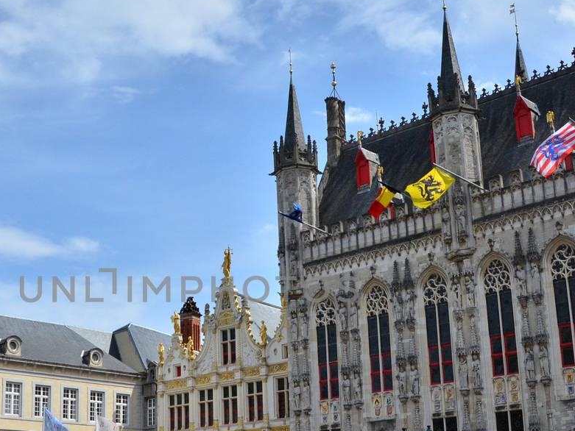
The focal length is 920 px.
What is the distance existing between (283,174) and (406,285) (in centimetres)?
1046

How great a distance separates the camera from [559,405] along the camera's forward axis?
1485 inches

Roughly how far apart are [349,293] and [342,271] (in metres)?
1.28

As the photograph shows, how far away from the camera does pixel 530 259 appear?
39.7 metres

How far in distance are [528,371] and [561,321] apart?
2.45 m

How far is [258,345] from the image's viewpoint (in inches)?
2073

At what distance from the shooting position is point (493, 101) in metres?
47.9

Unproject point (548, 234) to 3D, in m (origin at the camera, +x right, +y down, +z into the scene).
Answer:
(10.80, 0.84, 39.79)

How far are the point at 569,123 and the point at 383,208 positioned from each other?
28.0 ft

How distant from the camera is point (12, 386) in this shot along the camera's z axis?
5567 centimetres

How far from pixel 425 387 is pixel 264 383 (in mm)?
12989

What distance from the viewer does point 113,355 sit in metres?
65.4

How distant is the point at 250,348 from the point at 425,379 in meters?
14.2

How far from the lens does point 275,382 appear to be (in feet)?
169

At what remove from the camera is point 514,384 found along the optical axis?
3900 centimetres

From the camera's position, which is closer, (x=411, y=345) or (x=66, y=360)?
(x=411, y=345)

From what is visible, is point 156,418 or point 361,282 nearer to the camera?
point 361,282

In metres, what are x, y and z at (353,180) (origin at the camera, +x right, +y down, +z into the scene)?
(3.55, -1.86, 50.92)

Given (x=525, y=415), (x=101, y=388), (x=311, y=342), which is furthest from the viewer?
(x=101, y=388)

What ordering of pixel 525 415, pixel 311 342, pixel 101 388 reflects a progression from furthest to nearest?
1. pixel 101 388
2. pixel 311 342
3. pixel 525 415

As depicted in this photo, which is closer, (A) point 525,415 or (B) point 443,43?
(A) point 525,415

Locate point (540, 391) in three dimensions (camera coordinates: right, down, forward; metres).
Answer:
(10.23, 7.20, 38.17)

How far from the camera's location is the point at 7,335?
5814 cm
